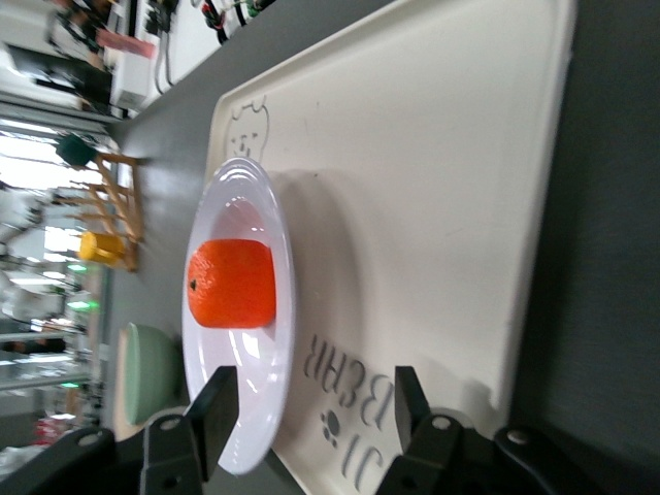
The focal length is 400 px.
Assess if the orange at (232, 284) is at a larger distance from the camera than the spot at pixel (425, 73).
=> Yes.
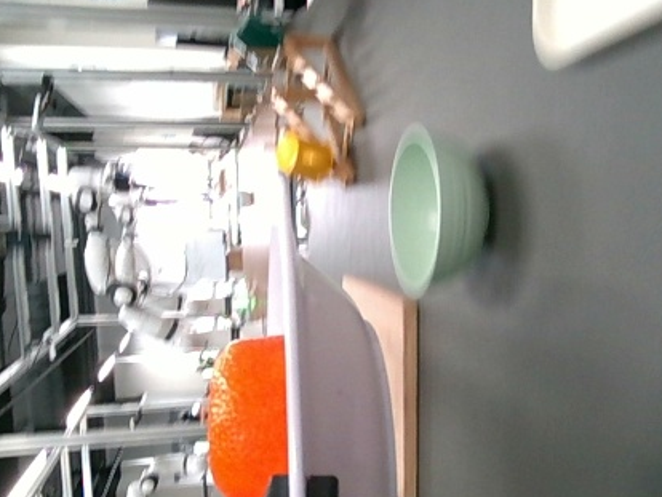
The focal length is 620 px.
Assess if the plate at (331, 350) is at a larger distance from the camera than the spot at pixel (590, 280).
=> No.
